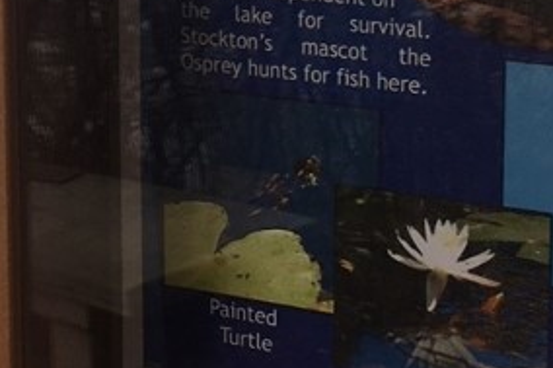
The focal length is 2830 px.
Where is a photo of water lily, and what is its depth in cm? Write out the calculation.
Position in the image: (444, 294)
Edges: (333, 234), (550, 353)
Apparent size = sqrt((550 - 333)^2 + (353 - 234)^2) = 247 px
Physical size: about 10.9 cm
Depth = focal length * physical size / apparent size = 2830 * 10.9 / 247 = 124.9 cm
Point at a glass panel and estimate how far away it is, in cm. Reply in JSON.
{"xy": [347, 16], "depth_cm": 127.1}
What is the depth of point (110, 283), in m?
1.342
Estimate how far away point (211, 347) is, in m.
1.339
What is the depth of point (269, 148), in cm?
130.5
